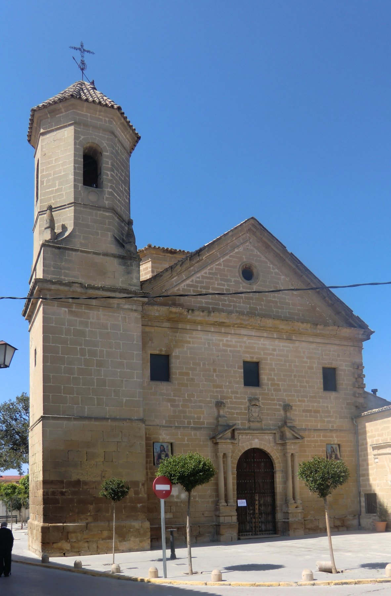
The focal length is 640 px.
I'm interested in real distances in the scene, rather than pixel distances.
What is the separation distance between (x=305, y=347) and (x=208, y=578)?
1262 centimetres

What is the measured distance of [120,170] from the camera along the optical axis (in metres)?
22.2

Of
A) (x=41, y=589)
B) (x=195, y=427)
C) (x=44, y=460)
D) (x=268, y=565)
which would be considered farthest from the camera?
(x=195, y=427)

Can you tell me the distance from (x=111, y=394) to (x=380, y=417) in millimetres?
10138

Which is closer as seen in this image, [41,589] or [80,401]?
[41,589]

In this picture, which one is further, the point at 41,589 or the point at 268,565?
the point at 268,565

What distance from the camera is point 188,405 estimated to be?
851 inches

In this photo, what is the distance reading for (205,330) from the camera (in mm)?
22594

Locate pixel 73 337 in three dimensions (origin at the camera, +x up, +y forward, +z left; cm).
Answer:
(-120, 1925, 368)

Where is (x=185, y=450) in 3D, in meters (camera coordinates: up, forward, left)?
(-5.03, 21.12, 0.32)

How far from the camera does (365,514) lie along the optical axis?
931 inches

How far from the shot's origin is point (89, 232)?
2056cm

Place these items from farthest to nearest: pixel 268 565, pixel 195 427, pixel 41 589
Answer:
pixel 195 427
pixel 268 565
pixel 41 589

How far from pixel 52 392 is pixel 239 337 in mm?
7549

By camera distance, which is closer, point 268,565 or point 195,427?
point 268,565

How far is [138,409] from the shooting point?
19859 mm

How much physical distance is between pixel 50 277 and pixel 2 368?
733 cm

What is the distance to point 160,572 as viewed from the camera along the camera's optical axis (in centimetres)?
1460

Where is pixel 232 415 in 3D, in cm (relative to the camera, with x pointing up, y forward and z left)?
(-411, 2231, -130)

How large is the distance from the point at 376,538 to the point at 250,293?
9.32 m

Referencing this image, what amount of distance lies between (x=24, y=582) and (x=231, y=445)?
9.63m

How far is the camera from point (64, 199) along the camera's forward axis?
68.2 ft

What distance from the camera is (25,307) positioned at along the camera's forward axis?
21.4 m
